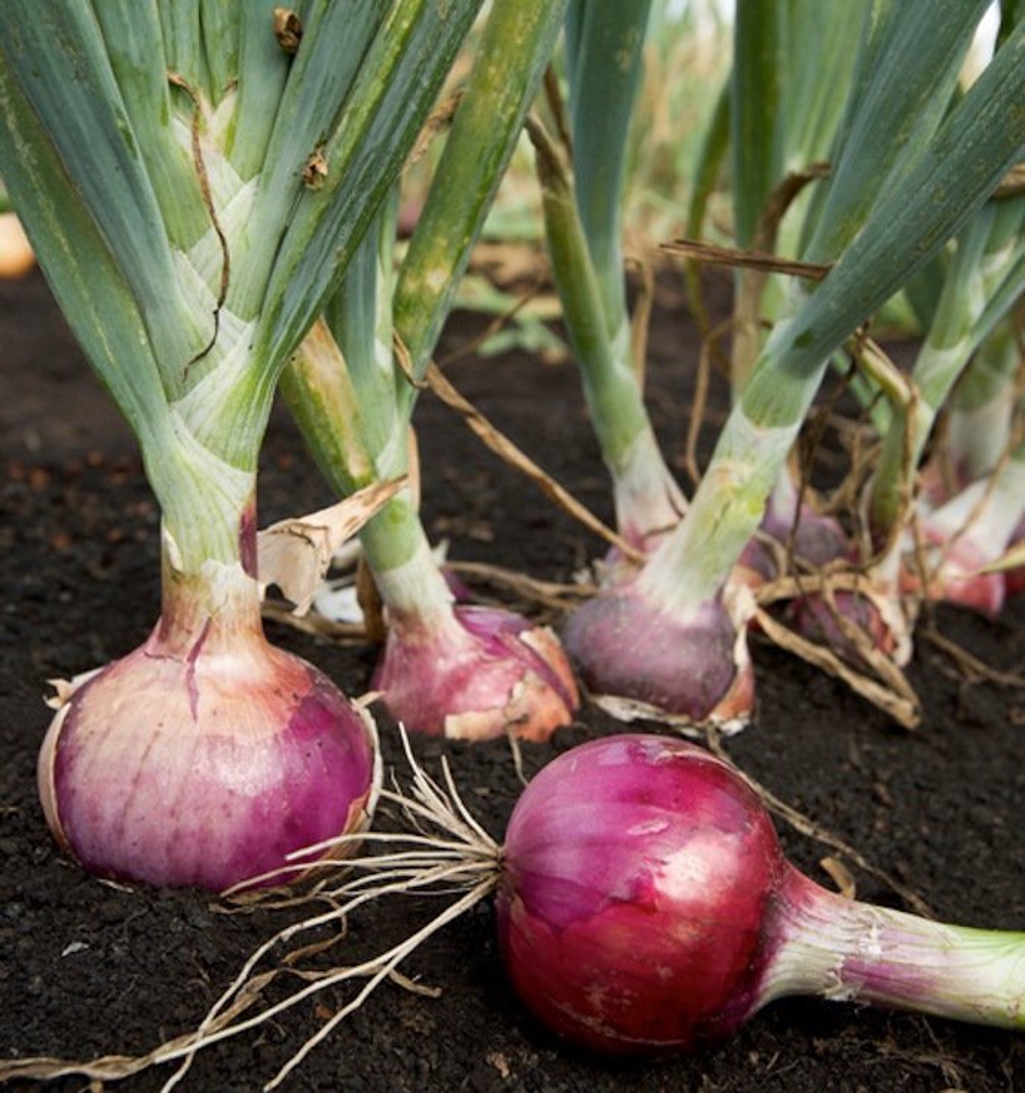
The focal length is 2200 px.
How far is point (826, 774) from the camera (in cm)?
65.6
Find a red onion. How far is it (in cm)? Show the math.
Pixel: (205, 747)
Edges: (45, 804), (345, 700)
Span in pixels = sqrt((345 - 45)^2 + (804 - 700)^2) = 318 px
Actual span: about 7.6 cm
Depth = focal length * actual span / span in pixels = 2200 * 7.6 / 318 = 52.6 cm
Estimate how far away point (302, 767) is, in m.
0.529
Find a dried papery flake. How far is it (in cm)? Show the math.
Pixel: (315, 542)
Edges: (265, 585), (404, 478)
Span in pixels = sqrt((404 - 265)^2 + (585 - 478)^2) = 175 px
Actual span: about 4.4 cm
Depth = focal length * actual span / span in pixels = 2200 * 4.4 / 175 = 55.3 cm
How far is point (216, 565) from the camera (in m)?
0.541
